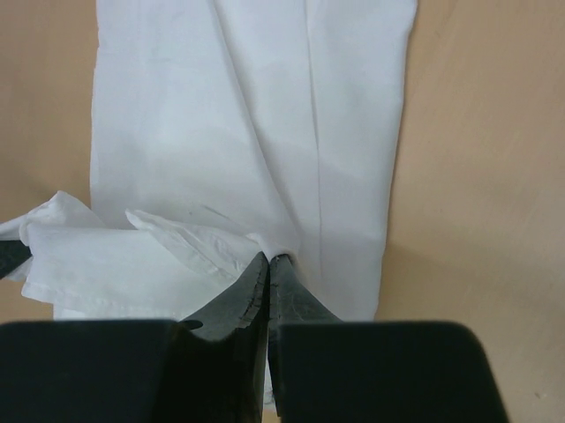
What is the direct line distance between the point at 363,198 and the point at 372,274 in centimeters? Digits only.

4.8

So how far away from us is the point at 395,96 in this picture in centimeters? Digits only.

19.9

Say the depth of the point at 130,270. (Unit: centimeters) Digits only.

20.9

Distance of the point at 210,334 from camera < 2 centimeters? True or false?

False

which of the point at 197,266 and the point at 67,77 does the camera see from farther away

point at 67,77

